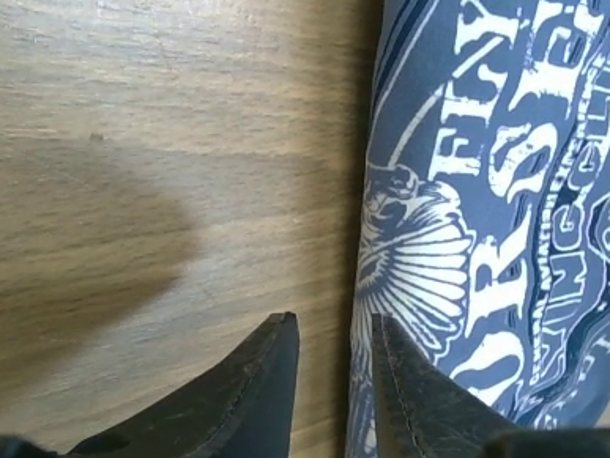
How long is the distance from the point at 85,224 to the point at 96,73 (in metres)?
0.033

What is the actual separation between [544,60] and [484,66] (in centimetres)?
3.0

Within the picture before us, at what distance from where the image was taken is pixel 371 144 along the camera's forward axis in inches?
6.81

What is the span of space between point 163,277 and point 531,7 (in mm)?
127

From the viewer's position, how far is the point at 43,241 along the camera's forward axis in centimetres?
13.6

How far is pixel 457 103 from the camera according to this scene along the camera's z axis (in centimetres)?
16.7

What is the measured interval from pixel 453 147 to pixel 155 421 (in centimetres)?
11.7

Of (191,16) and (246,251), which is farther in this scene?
(246,251)

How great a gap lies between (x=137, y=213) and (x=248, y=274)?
38mm

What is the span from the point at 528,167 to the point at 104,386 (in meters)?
0.142

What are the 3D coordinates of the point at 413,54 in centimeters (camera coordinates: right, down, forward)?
(2.8, -4.5, 16.0)

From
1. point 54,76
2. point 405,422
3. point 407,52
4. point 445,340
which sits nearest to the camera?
point 405,422

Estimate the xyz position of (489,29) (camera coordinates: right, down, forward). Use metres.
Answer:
(0.050, -0.054, 0.166)

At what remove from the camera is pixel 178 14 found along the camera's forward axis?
142 millimetres

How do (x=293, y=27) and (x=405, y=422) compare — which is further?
(x=293, y=27)

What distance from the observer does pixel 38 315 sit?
13.9cm

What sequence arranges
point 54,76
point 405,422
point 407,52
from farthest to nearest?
point 407,52 > point 54,76 > point 405,422

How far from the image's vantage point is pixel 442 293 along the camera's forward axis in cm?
18.2

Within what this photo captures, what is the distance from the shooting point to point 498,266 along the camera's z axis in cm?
19.7

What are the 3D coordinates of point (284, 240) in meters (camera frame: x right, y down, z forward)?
(-0.006, 0.003, 0.179)

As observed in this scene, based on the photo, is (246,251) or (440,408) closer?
(440,408)

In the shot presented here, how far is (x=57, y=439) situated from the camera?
15.0 centimetres

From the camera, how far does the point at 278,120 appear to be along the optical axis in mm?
166
